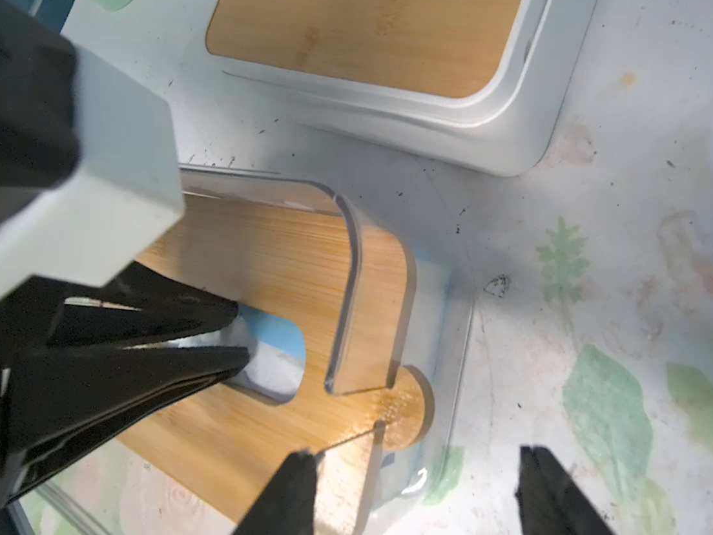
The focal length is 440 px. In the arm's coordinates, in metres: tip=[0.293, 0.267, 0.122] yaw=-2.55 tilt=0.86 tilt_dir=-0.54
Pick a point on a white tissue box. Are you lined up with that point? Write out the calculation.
White tissue box: at (539, 86)
Spot straight below the gripper: (521, 414)
Error right in the image ≈ 0.025 m
Error up in the image ≈ 0.119 m
Image right, in the arm's axes = (cos(yaw), sin(yaw)) = (cos(-2.55), sin(-2.55)) = (-0.830, -0.558)
Image up, in the arm's axes = (-sin(yaw), cos(yaw)) = (0.558, -0.830)
Move = error right × image right + error up × image up = 0.025 × (-0.830, -0.558) + 0.119 × (0.558, -0.830) = (0.046, -0.113) m
New position = tip + move = (0.293, 0.267) + (0.046, -0.113) = (0.339, 0.154) m
Length of the move = √(0.046² + (-0.113)²) = 0.122 m
Lined up (within 0.02 m)? 0.122 ≥ 0.02, so no
